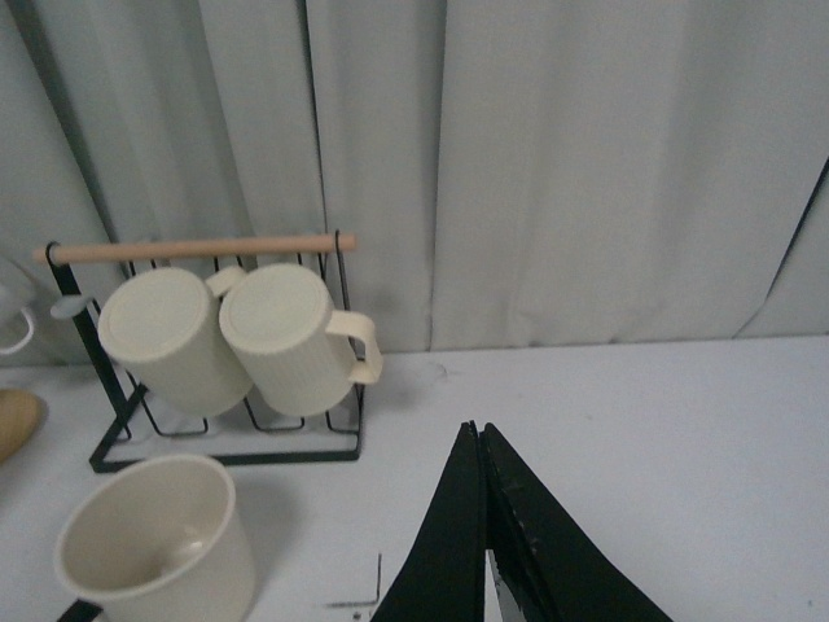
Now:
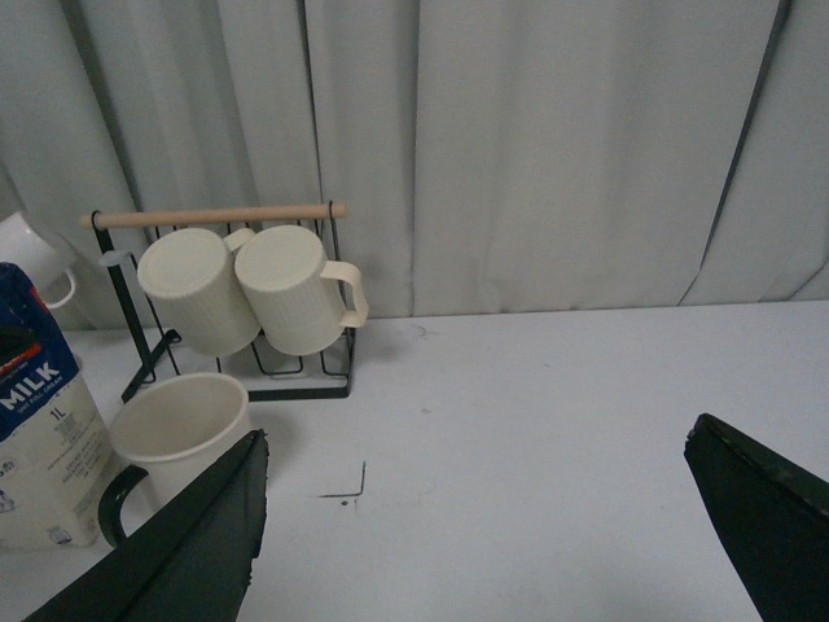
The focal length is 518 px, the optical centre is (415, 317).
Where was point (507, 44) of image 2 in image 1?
[556, 37]
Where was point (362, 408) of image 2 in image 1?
[375, 477]
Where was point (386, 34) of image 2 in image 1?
[406, 24]
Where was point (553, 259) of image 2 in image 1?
[596, 289]
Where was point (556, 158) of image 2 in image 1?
[607, 175]
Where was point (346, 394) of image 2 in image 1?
[356, 457]
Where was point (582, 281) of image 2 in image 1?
[627, 313]
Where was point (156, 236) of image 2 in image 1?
[129, 269]
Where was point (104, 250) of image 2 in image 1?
[62, 292]
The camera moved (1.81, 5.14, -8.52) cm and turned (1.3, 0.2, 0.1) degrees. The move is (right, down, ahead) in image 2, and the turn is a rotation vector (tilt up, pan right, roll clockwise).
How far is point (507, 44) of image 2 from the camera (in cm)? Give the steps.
Same point in image 1: (556, 37)
Lens distortion: small
With the camera's turn undone = (556, 37) rotated by (-1.3, -0.2, -0.1) degrees = (552, 52)
Parallax in x = 552 − 507 = 45 px
Pixels from centre = 552 − 415 = 137 px
Depth = (focal length × move right − pixels from centre × move ahead) / parallax = (518 × 1.81 − 137 × (-8.52)) / 45 = (937.58 − (-1167.24)) / 45 = 2104.82 / 45 = 46.8 cm
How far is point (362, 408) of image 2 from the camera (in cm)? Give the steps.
Same point in image 1: (375, 477)
Lens distortion: small
With the camera's turn undone = (375, 477) rotated by (-1.3, -0.2, -0.1) degrees = (373, 490)
Parallax in y = 490 − 408 = 82 px
Pixels from centre = 490 − 317 = 173 px
Depth = (focal length × move down − pixels from centre × move ahead) / parallax = (518 × 5.14 − 173 × (-8.52)) / 82 = (2662.52 − (-1473.96)) / 82 = 4136.48 / 82 = 50.4 cm
